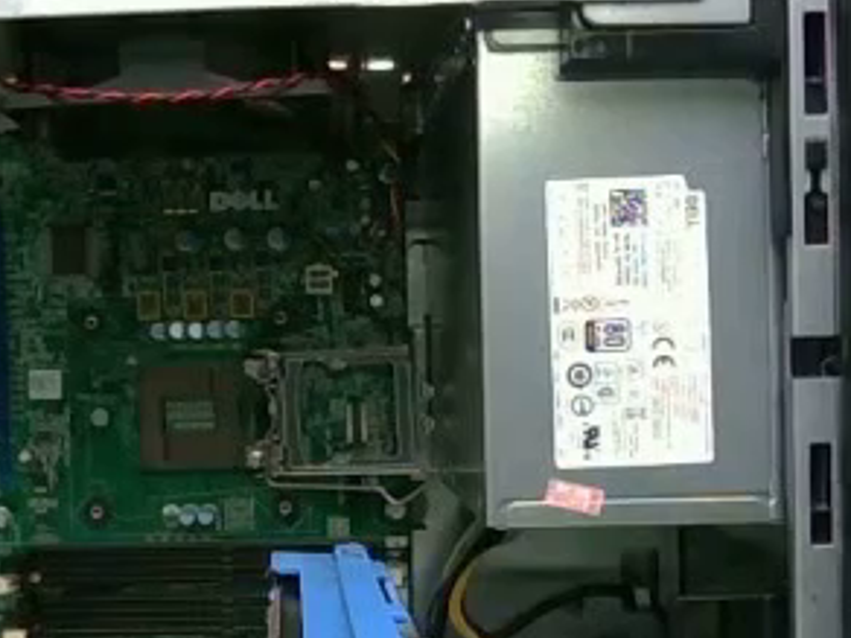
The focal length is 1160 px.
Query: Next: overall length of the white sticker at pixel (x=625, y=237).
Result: 0.077 metres.
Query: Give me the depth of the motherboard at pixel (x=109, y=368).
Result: 0.457 metres.
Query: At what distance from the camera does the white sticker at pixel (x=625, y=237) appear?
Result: 0.308 metres.
